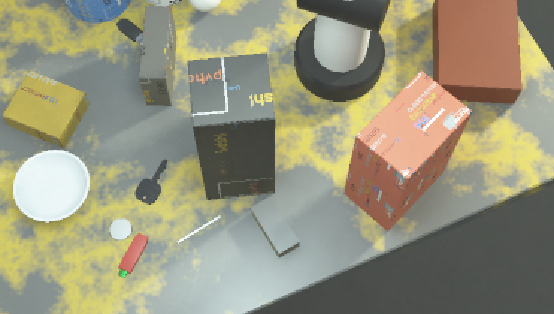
true distance the block at [275, 226] to the box at [47, 109]:
28.1 cm
distance camera to the block at [275, 226]:
94.8 cm
the plug at [133, 254] camera range:
94.6 cm
the box at [47, 109] distance to camera:
98.1 cm
distance from the plug at [133, 254] to the surface at [354, 242]:
23.2 cm
range to the surface at [260, 204]:
95.7 cm
lens-to-surface at [147, 205] distance:
97.3 cm
the surface at [453, 26] depth estimate:
101.5 cm
